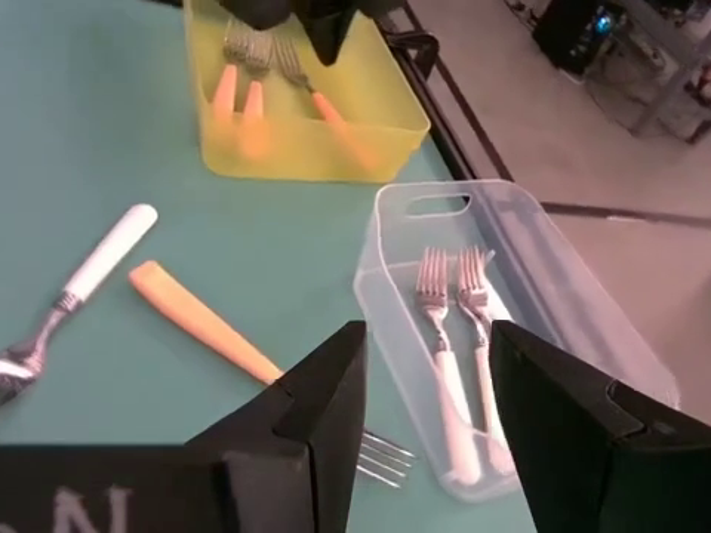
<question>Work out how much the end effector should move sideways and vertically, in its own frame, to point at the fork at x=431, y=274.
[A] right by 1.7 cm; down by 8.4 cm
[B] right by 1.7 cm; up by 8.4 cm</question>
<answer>A</answer>
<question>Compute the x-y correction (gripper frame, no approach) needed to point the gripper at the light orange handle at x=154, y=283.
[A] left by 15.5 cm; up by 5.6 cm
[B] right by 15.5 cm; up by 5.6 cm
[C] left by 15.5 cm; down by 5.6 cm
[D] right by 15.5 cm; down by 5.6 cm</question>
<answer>C</answer>
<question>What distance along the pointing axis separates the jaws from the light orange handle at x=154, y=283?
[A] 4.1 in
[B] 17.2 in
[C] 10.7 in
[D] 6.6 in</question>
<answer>D</answer>
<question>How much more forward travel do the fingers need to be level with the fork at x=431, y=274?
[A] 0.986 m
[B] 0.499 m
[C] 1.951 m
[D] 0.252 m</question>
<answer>D</answer>
